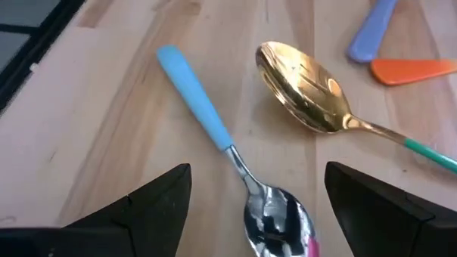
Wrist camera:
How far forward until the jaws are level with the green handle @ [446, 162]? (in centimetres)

1.6

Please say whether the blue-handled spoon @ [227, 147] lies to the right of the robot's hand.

no

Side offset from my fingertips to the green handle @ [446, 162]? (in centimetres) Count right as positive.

9.4

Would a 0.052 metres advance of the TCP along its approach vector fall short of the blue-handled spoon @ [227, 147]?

no

